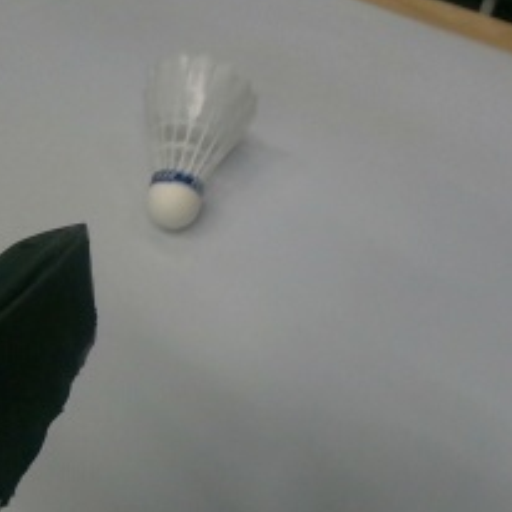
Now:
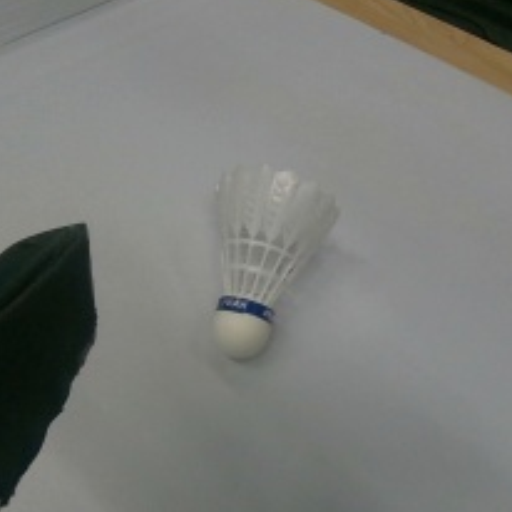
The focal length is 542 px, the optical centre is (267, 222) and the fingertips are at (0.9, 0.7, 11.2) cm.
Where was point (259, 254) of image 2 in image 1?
[184, 132]
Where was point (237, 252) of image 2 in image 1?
[163, 133]
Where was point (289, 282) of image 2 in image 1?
[216, 160]
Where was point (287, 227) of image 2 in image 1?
[207, 106]
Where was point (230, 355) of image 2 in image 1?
[166, 226]
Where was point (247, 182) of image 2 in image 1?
[167, 70]
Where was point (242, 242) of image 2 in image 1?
[167, 124]
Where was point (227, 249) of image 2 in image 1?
[155, 134]
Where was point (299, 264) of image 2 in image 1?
[224, 143]
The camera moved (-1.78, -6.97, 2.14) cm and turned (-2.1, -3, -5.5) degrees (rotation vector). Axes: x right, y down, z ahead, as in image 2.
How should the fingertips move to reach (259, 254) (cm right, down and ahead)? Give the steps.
Match in image 1: (184, 132)
Lens distortion: small
Without the rotation = (184, 132) rotated by (2.1, 3, 5.5) degrees = (222, 106)
Disparity in y = 106 − 254 = -148 px
Pixels from centre = 106 − 222 = -116 px
Depth = (focal length × move down − pixels from centre × move ahead) / disparity = (542 × (-6.97) − (-116) × 2.14) / (-148) = (-3777.74 − (-248.24)) / (-148) = -3529.5 / (-148) = 23.8 cm
Right of the camera = (x − centre x) × depth / focal length = (259 − 267) × 23.8 / 542 = -0.4 cm
Down from the camera = (y − centre y) × depth / focal length = (254 − 222) × 23.8 / 542 = 1.4 cm
Offset = (right, down, depth) − fingertips = (-0.4, 1.4, 23.8) − (0.9, 0.7, 11.2) = (-1.3, 0.7, 12.6) cm
Between the fingers? no
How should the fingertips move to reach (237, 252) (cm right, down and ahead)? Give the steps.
Match in image 1: (163, 133)
Lens distortion: small
Without the rotation = (163, 133) rotated by (2.1, 3, 5.5) degrees = (201, 105)
Disparity in y = 105 − 252 = -147 px
Pixels from centre = 105 − 222 = -117 px
Depth = (focal length × move down − pixels from centre × move ahead) / disparity = (542 × (-6.97) − (-117) × 2.14) / (-147) = (-3777.74 − (-250.38)) / (-147) = -3527.36 / (-147) = 24.0 cm
Right of the camera = (x − centre x) × depth / focal length = (237 − 267) × 24.0 / 542 = -1.3 cm
Down from the camera = (y − centre y) × depth / focal length = (252 − 222) × 24.0 / 542 = 1.3 cm
Offset = (right, down, depth) − fingertips = (-1.3, 1.3, 24.0) − (0.9, 0.7, 11.2) = (-2.2, 0.6, 12.8) cm
Between the fingers? no
